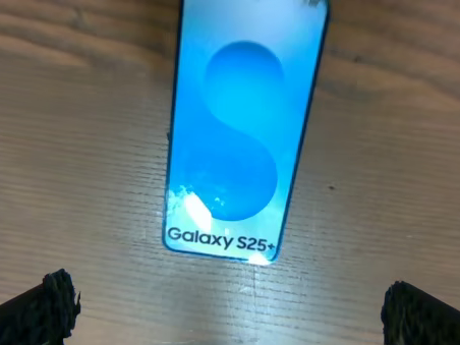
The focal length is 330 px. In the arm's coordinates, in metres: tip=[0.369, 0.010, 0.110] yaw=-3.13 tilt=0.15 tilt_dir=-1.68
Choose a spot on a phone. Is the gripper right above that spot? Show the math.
Phone: pixel (250, 41)
Spot straight below the gripper: (225, 186)
Offset right in the image ~ 0.013 m
Offset up in the image ~ 0.080 m
Image right, in the arm's axes = (cos(yaw), sin(yaw)) = (cos(-3.13), sin(-3.13)) = (-1.000, -0.012)
Image up, in the arm's axes = (-sin(yaw), cos(yaw)) = (0.012, -1.000)
Move = offset right * image right + offset up * image up = 0.013 * (-1.000, -0.012) + 0.080 * (0.012, -1.000) = (-0.012, -0.080) m
Target = tip + move = (0.369, 0.010) + (-0.012, -0.080) = (0.357, -0.070) m
Length of the move = sqrt((-0.012)**2 + (-0.080)**2) = 0.081 m
Lined up (within 0.02 m)? 0.081 >= 0.02, so no
